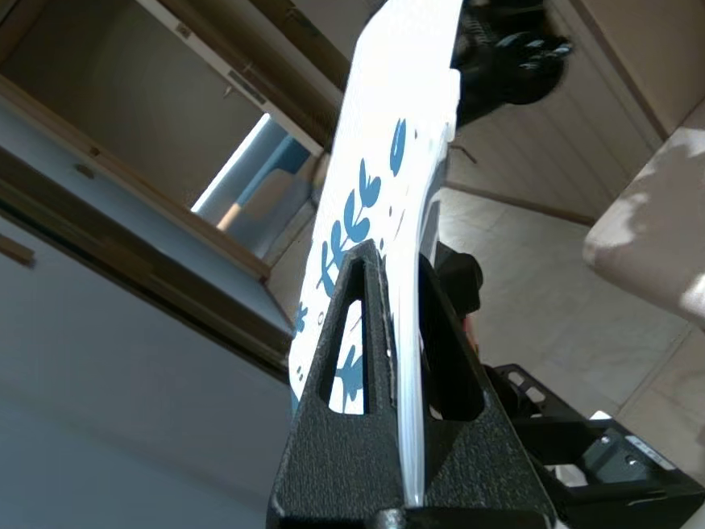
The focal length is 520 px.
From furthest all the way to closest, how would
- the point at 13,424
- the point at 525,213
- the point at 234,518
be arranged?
the point at 525,213, the point at 234,518, the point at 13,424

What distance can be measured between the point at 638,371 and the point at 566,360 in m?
0.217

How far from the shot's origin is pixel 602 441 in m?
0.421

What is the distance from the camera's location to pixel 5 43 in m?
2.622

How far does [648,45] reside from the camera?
2.111ft

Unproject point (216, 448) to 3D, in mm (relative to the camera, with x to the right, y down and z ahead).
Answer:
(-284, 382, 1073)

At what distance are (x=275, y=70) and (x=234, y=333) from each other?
135.4 cm

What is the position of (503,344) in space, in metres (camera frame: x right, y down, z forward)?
(0.523, 0.278, 1.824)

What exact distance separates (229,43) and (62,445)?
2044mm

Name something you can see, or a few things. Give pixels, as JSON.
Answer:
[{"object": "printed bag", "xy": [377, 176]}]

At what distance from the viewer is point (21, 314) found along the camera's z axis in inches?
37.50

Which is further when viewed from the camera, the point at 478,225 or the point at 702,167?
the point at 478,225

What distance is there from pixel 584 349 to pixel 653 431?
1.181ft

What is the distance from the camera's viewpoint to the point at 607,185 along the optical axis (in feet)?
4.688

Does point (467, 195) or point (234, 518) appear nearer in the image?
point (234, 518)

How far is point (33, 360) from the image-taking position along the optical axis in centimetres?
86.4

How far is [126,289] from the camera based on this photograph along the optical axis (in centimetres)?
145.4

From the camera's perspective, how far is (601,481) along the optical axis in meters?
0.398
